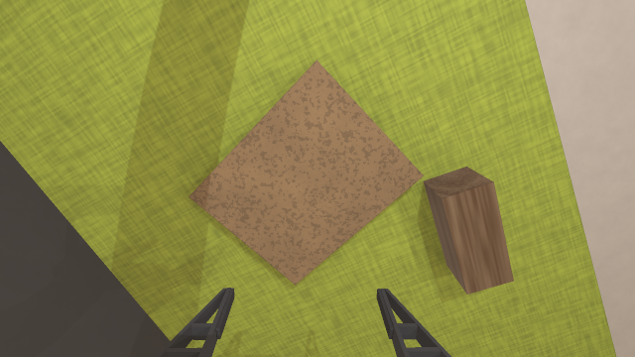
The 3D distance between point <272, 122> and the block at <469, 228> comes to 210 mm.
The box at <307, 177> and point <471, 72> are 188 mm apart.
In camera coordinates, the block at <469, 228> has a depth of 281 mm.
Point <57, 84> and point <459, 287> are 490 mm apart.
From where the picture was taken, the box at <307, 177> is about 287 mm away.
The photo places point <459, 287> at a depth of 364 mm.
Straight-line distance, point <123, 34> to point <21, 274>: 467 mm.
